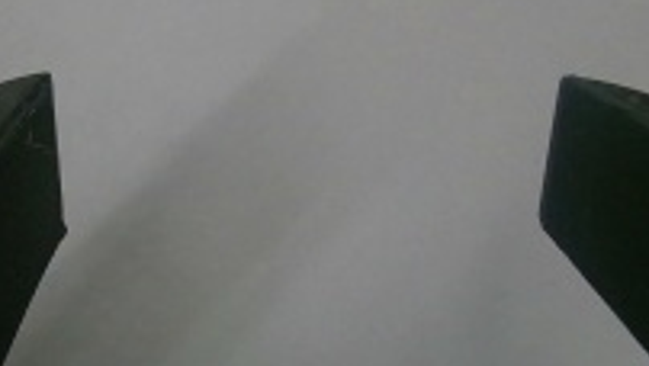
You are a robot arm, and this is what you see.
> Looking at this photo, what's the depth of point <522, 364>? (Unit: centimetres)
approximately 15.8 cm
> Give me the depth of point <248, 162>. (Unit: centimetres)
approximately 15.1 cm
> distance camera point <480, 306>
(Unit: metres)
approximately 0.159 m
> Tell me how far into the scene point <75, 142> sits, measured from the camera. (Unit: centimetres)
approximately 13.9 cm
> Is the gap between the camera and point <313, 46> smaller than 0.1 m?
no
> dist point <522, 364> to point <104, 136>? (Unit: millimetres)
approximately 100 mm
